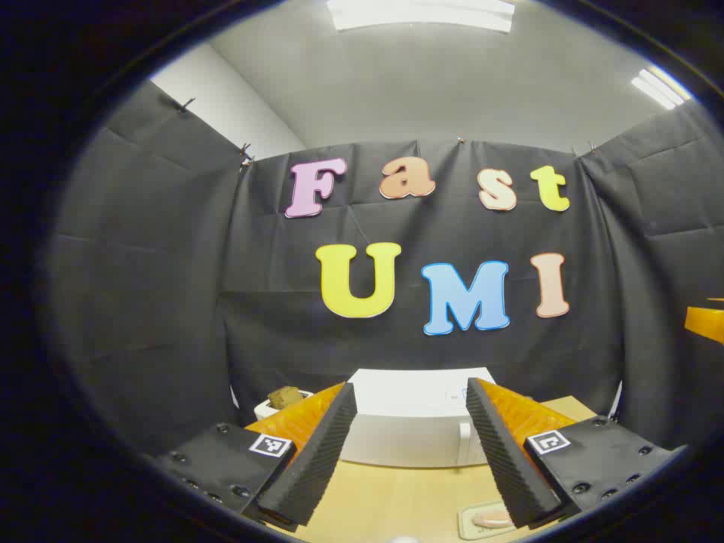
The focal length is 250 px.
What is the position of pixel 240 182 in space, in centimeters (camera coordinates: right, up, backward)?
(-71.6, 56.0, -116.4)

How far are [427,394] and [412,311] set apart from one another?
0.43 m

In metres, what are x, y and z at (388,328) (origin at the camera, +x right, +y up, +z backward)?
(0.102, -0.258, -0.932)

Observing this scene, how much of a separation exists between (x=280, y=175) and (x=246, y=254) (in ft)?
1.71

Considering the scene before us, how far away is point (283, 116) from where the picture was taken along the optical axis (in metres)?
2.04

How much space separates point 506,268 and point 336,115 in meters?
2.30

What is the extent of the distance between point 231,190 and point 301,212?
18.56 inches

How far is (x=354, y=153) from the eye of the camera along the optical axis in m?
1.18

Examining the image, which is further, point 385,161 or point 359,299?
point 385,161

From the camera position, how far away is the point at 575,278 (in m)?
0.80

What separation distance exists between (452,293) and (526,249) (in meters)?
0.42

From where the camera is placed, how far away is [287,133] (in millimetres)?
2080

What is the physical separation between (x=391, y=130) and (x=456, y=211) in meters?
1.71

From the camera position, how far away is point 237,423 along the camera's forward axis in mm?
856

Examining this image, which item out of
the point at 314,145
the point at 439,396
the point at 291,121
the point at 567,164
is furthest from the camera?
the point at 314,145

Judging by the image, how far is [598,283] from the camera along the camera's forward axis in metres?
0.72

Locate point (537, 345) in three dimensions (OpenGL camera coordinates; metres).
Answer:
(0.738, -0.366, -0.788)

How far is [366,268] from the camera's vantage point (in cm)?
99.5

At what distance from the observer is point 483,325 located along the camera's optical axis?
86.3cm

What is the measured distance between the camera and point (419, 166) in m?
1.07

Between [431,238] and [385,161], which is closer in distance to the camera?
[431,238]

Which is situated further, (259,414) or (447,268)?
(447,268)

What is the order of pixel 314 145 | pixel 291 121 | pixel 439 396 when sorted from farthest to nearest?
pixel 314 145, pixel 291 121, pixel 439 396
